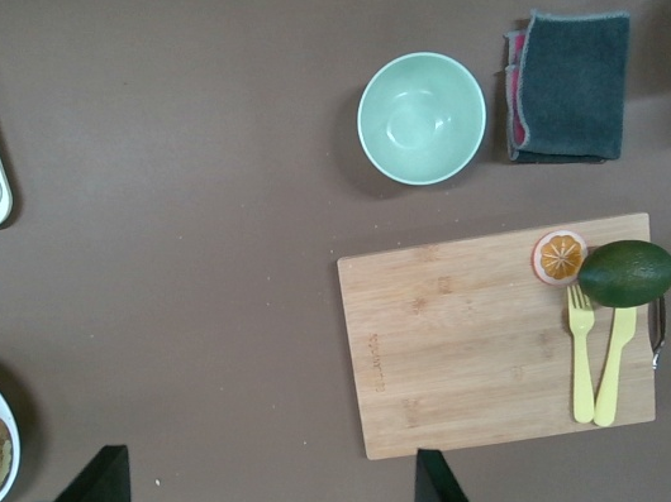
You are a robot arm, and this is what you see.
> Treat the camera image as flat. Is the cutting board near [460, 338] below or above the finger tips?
The cutting board near [460, 338] appears above the finger tips in the camera image.
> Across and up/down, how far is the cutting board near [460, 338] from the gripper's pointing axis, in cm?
Go 17.9 cm right and 4.4 cm down.
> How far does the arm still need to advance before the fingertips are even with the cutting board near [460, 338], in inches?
About 14.5 in, forward only.
